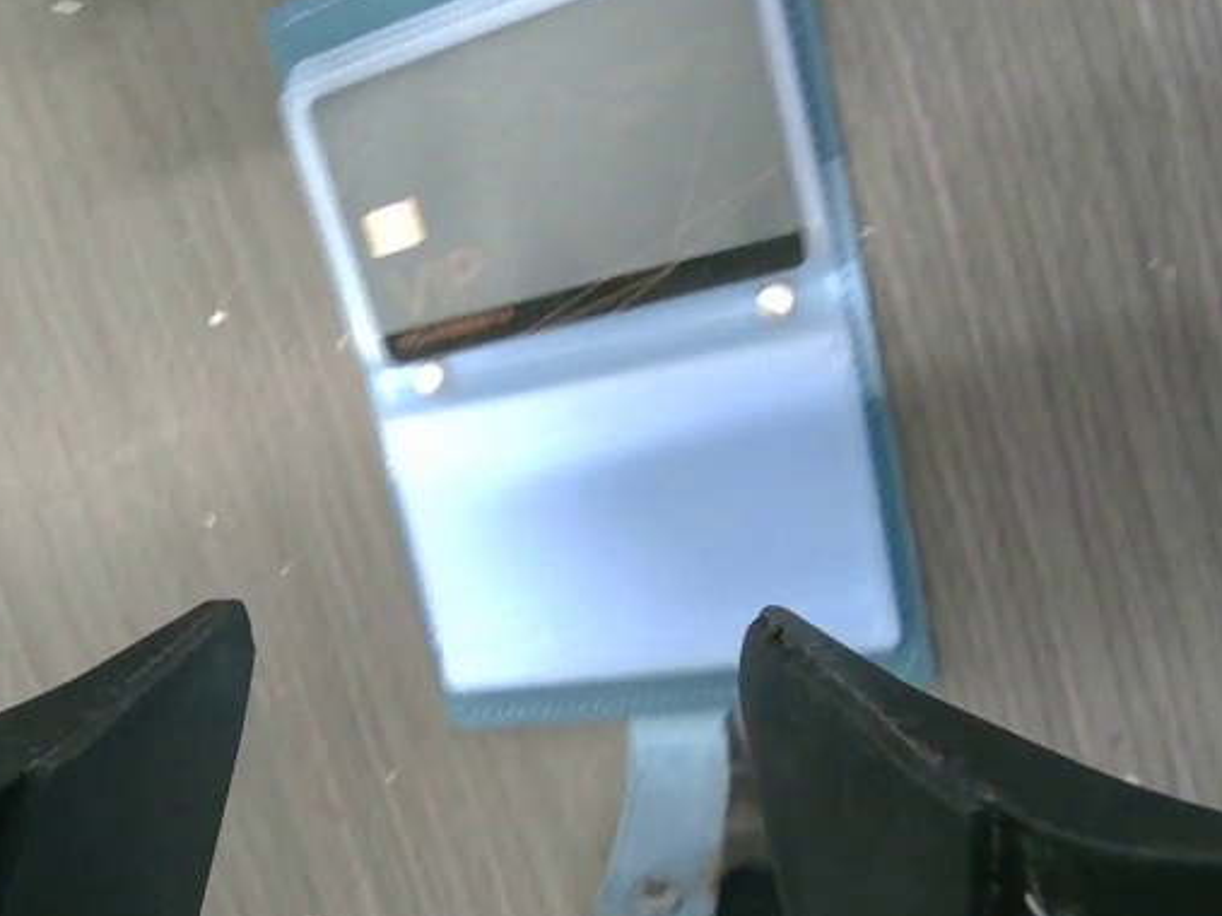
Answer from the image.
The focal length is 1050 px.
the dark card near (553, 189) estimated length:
8.4 centimeters
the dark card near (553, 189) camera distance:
19.0 centimeters
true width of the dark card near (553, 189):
5.2 centimeters
